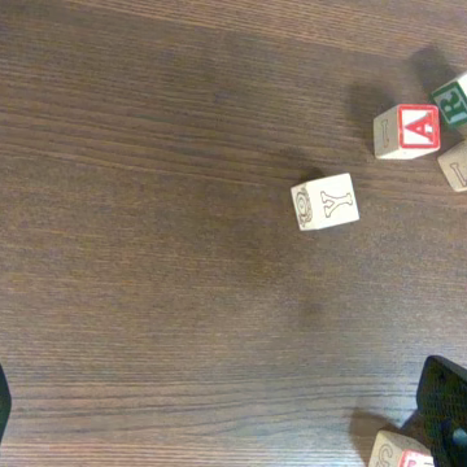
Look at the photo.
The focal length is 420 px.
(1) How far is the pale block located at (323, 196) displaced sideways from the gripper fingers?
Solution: right 67 millimeters
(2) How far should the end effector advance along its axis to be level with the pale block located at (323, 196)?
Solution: approx. 175 millimeters
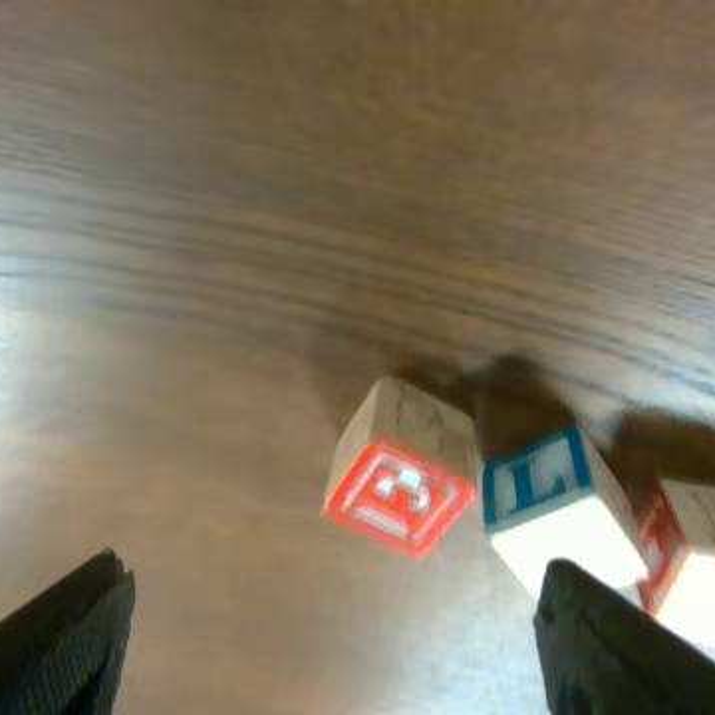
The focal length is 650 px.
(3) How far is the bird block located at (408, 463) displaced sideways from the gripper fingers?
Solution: right 19 millimeters
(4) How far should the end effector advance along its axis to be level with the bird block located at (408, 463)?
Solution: approx. 61 millimeters
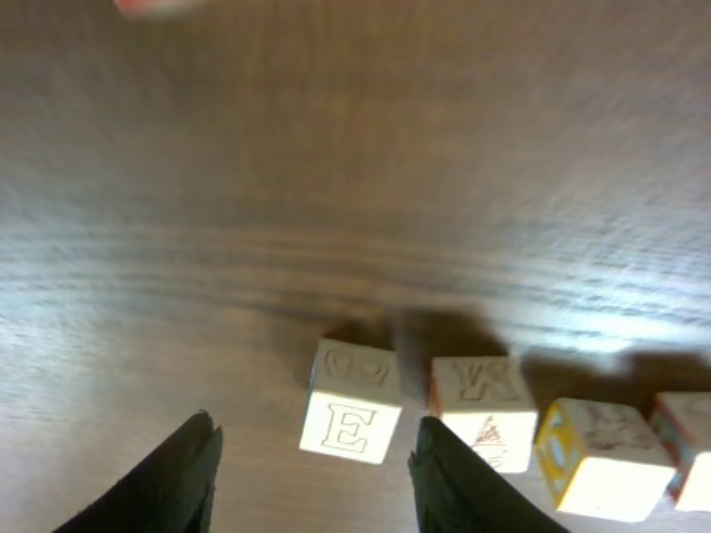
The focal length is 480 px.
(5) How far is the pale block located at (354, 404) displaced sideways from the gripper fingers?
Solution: right 14 millimeters
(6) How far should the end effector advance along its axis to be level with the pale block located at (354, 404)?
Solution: approx. 53 millimeters
